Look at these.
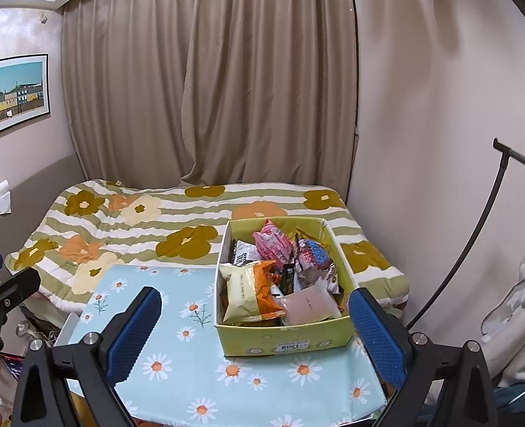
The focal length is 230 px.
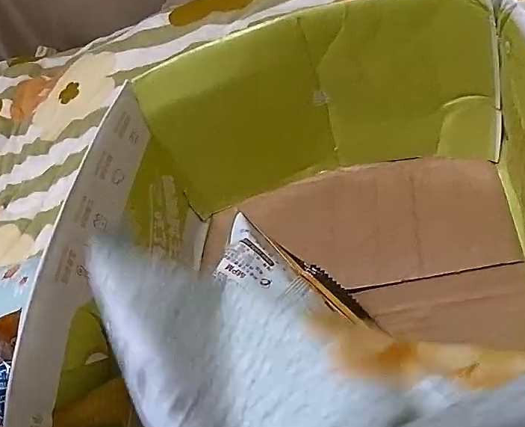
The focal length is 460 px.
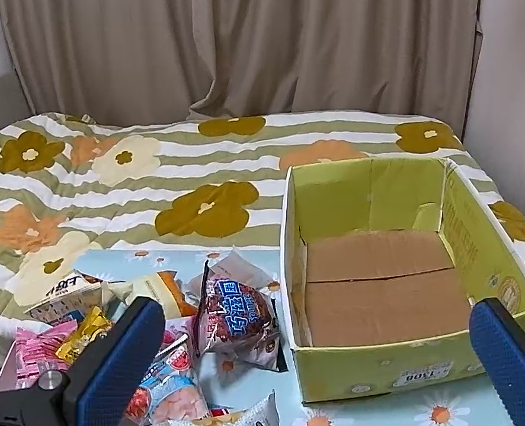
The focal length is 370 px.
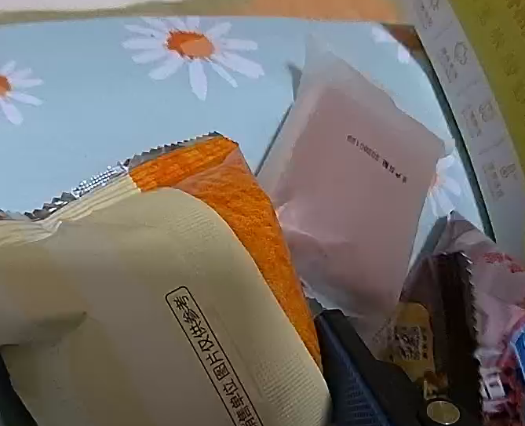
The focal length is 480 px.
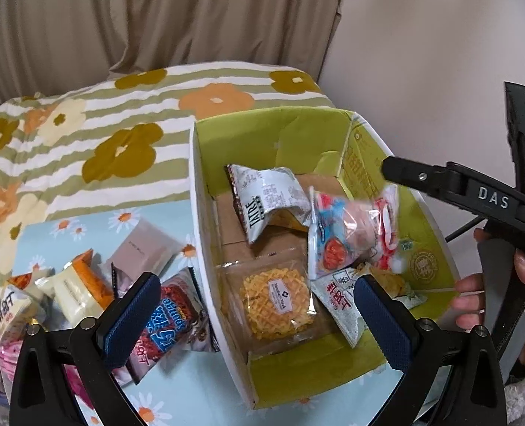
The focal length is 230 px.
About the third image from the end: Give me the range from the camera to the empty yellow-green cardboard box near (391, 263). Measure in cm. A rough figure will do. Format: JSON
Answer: {"estimate_cm": 51}
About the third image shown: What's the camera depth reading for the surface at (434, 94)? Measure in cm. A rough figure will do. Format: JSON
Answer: {"estimate_cm": 140}
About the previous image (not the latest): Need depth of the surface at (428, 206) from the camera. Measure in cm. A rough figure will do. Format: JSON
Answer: {"estimate_cm": 23}
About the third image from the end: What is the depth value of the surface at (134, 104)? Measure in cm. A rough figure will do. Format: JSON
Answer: {"estimate_cm": 165}
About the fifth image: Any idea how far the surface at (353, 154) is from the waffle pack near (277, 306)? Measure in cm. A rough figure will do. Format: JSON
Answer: {"estimate_cm": 26}
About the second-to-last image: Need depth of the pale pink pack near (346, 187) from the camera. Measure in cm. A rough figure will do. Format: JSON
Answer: {"estimate_cm": 17}
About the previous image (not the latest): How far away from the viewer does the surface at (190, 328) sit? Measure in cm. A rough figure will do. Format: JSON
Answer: {"estimate_cm": 9}
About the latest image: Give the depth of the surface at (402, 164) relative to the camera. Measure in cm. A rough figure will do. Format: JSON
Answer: {"estimate_cm": 13}
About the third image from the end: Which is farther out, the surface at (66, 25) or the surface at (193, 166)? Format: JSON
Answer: {"estimate": "surface at (66, 25)"}
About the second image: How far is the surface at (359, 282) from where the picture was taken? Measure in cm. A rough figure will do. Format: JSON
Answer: {"estimate_cm": 28}
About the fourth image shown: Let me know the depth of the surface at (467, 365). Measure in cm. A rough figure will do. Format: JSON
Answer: {"estimate_cm": 12}
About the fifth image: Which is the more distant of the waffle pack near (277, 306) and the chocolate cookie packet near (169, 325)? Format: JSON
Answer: {"estimate": "waffle pack"}
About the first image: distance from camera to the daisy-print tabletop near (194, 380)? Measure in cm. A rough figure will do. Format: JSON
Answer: {"estimate_cm": 32}
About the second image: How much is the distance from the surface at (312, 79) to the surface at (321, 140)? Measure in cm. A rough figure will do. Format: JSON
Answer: {"estimate_cm": 5}
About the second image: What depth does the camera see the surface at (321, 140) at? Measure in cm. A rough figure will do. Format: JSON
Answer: {"estimate_cm": 33}
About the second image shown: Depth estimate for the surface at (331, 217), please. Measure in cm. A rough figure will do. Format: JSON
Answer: {"estimate_cm": 32}
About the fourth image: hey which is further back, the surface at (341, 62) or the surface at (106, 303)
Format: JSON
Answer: {"estimate": "surface at (341, 62)"}
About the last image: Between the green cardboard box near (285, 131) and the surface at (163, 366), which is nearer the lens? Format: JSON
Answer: {"estimate": "surface at (163, 366)"}
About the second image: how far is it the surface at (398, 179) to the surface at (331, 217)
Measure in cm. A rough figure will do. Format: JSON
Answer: {"estimate_cm": 6}
